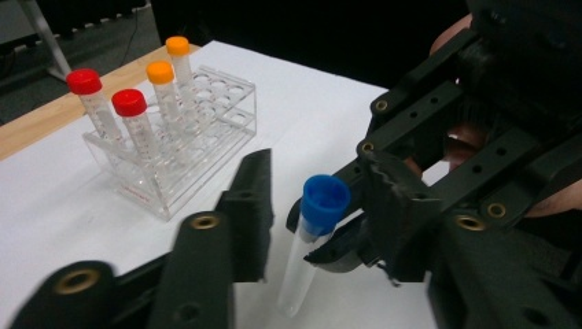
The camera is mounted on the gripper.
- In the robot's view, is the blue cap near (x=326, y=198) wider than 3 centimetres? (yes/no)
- no
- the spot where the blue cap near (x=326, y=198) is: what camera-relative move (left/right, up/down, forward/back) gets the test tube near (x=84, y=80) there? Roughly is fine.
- 17 centimetres right / 7 centimetres down / 11 centimetres back
